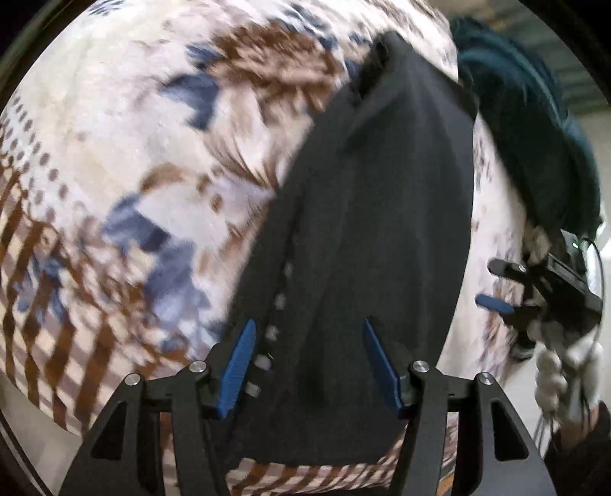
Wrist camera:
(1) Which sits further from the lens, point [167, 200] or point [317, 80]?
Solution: Point [317, 80]
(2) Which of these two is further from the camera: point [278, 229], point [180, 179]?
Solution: Point [278, 229]
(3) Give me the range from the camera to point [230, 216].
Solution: 15.7 cm
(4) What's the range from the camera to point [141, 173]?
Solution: 12.6 cm
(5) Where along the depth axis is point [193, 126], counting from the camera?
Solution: 14.3 cm
